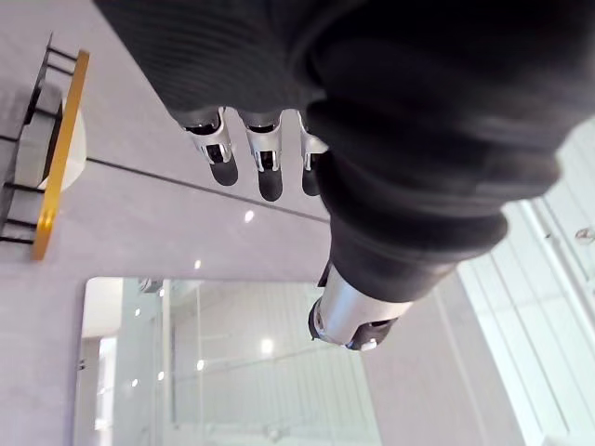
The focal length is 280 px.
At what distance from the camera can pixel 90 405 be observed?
32.1cm

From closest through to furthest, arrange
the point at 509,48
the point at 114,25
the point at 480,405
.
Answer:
the point at 509,48 → the point at 114,25 → the point at 480,405

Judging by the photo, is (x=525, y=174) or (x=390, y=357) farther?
(x=390, y=357)

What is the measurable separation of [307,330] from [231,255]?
0.225 m

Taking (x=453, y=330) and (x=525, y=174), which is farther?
(x=453, y=330)

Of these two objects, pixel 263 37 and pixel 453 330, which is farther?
pixel 453 330

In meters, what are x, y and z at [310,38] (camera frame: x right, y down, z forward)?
(0.001, -0.032, 0.046)

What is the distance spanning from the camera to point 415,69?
0.135ft

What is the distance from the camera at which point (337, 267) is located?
11.7cm

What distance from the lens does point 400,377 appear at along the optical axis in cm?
74.6

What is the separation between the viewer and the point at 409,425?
70.9 cm

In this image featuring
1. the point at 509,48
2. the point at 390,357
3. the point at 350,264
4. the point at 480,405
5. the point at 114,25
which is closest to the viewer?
the point at 509,48

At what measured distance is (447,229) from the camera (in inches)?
2.42

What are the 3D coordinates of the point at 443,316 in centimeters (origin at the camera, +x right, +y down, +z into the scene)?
(51.8, 31.0, 104.3)

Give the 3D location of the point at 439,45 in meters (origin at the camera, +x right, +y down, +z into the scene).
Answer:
(0.019, -0.026, 0.039)

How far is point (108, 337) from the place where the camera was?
355mm

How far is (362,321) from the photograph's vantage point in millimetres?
144

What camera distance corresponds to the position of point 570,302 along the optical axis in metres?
1.751

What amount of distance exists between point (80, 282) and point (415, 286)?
1.373 feet

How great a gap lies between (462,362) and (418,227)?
120.5cm

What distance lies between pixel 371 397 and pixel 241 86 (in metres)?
0.748

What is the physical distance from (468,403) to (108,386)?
1.081 meters

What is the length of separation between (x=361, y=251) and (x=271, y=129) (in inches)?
3.79
